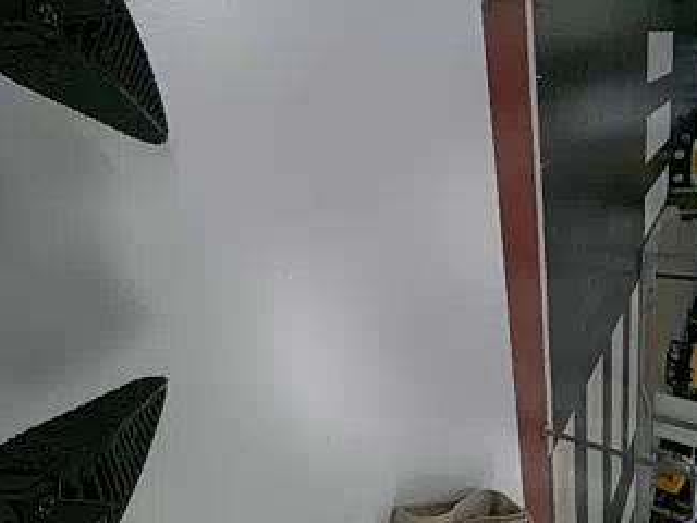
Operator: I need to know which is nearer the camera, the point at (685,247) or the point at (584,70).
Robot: the point at (584,70)
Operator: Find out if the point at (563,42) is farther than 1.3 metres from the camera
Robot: yes
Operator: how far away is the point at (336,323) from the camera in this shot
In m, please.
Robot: about 0.294 metres
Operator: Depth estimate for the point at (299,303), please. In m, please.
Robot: about 0.268 metres
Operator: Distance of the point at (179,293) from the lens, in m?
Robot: about 0.212 metres
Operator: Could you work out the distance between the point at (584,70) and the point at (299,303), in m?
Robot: about 3.841 metres
